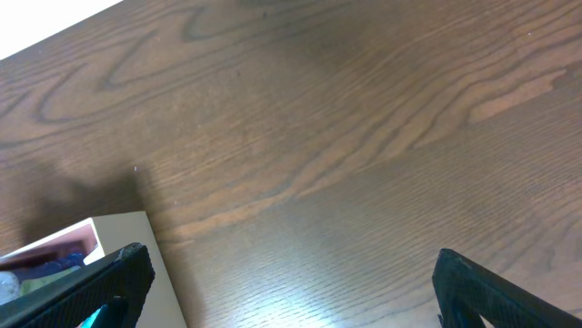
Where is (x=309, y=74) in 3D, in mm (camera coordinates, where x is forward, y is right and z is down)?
(373, 27, -111)

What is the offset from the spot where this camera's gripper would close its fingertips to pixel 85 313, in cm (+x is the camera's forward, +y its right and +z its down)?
(-2.7, -4.6, 0.0)

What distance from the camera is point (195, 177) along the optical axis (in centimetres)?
37.7

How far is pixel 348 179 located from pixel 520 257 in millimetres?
208

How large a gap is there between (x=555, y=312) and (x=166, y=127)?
0.40 meters

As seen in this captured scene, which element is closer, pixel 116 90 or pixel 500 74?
pixel 500 74

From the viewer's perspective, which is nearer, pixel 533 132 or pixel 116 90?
pixel 533 132

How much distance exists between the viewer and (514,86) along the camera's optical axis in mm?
343

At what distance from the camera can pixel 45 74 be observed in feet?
1.36

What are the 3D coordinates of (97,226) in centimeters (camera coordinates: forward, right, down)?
(29.3, -19.1, 6.4)

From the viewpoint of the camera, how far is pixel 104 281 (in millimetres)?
74

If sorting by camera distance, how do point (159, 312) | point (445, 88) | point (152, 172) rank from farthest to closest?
point (152, 172) → point (445, 88) → point (159, 312)

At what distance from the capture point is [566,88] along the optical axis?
0.34 meters

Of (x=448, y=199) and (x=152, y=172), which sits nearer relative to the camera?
(x=448, y=199)

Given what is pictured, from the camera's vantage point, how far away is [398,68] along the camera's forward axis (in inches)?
14.19

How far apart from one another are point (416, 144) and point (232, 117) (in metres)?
0.23

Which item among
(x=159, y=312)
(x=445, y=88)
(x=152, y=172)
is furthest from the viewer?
(x=152, y=172)

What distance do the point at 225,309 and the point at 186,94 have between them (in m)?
0.28

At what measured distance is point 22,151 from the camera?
0.41m

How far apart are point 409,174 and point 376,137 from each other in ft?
0.19

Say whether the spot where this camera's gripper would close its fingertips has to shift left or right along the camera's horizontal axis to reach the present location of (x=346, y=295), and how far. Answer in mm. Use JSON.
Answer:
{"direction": "right", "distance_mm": 68}

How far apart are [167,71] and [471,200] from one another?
1.353ft

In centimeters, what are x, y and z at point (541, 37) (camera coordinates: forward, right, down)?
(34.5, 29.9, -14.7)

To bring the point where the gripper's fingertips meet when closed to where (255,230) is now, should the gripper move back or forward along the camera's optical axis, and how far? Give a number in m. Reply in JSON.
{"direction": "forward", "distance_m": 0.267}

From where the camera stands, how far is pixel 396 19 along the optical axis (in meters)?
0.37

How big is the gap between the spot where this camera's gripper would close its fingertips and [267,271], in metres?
0.28

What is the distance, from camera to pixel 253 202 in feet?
1.20
